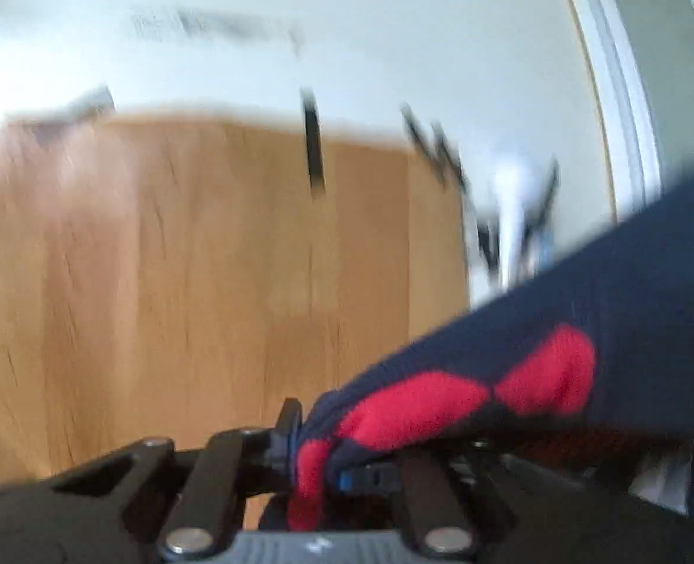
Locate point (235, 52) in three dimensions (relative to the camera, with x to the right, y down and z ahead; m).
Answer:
(-0.167, -0.358, 0.603)

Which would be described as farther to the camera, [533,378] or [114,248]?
[114,248]

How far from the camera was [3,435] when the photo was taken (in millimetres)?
362

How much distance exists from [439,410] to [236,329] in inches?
15.72

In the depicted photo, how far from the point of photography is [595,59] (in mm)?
790

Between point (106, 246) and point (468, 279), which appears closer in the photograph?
point (106, 246)

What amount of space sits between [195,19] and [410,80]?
0.369 m

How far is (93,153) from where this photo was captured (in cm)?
44.3

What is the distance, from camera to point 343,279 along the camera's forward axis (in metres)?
0.526

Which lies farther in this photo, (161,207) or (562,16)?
(562,16)

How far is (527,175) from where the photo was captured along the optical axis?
0.682m

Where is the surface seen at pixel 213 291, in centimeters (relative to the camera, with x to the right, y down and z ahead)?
(-14.4, 0.9, 46.4)

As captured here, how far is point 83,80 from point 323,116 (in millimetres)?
365

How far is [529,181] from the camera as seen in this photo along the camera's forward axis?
67.8 centimetres

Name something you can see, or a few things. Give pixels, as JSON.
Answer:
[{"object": "small navy sweater", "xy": [602, 315]}]

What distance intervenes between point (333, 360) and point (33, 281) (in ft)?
1.175

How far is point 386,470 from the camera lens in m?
0.096

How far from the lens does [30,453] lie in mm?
370
